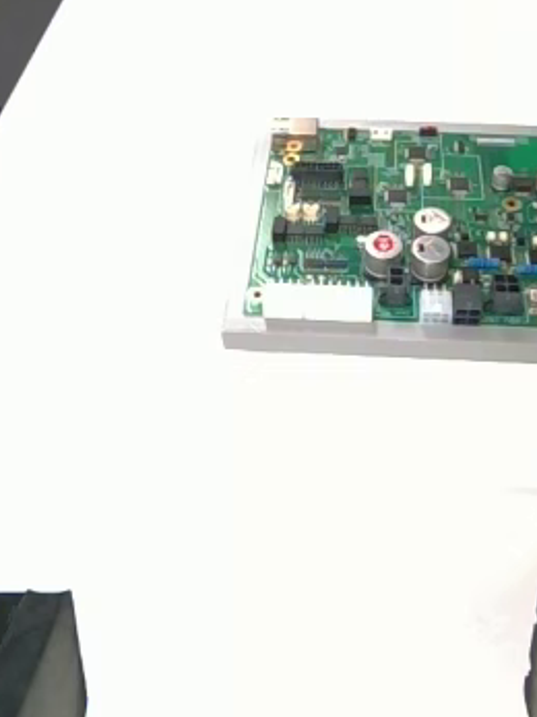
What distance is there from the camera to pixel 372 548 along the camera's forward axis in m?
0.473

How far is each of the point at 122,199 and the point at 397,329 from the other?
1.144 ft

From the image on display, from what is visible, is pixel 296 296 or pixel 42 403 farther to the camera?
pixel 42 403

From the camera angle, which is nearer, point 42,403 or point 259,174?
point 259,174

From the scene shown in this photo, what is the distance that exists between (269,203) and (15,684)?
34.8cm

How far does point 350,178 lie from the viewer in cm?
44.0

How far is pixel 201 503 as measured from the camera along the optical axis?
496 mm

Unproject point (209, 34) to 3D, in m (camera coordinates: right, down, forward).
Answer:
(-0.061, -0.331, 0.796)

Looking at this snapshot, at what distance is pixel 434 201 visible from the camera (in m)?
0.427

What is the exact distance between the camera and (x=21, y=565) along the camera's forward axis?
0.481 meters

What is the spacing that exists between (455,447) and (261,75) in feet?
1.391

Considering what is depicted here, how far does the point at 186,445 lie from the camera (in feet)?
1.703

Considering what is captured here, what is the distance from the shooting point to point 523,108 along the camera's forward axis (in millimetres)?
700

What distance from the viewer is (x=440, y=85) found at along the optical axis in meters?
0.727

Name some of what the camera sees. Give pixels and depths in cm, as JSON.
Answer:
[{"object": "board", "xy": [428, 253], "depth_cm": 38.6}]

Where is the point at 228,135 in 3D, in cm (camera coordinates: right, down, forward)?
(-3.6, -19.6, 69.7)

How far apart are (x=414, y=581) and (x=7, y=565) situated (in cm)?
22.7

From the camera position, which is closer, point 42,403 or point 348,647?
point 348,647
